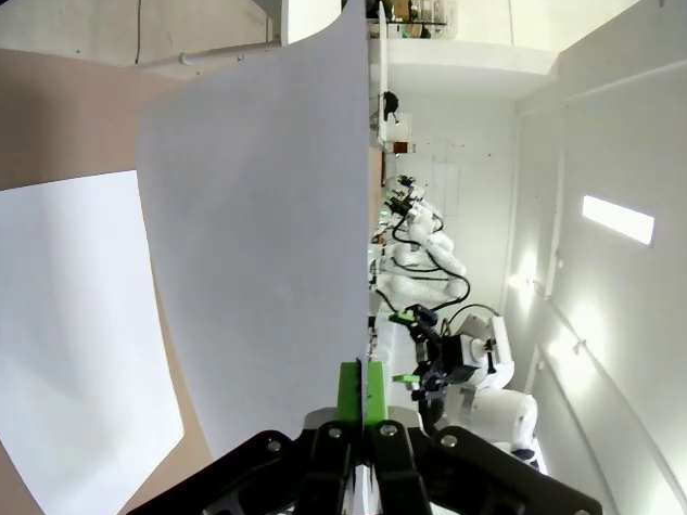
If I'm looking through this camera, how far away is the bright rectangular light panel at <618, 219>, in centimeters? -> approx. 214.2 centimeters
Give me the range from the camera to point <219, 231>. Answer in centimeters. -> approx. 17.6 centimeters
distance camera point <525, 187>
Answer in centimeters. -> approx. 393.4 centimeters
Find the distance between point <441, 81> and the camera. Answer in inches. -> approx. 142.8 inches
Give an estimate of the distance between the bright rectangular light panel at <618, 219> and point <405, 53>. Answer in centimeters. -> approx. 229.1 centimeters
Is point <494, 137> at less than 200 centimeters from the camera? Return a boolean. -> false
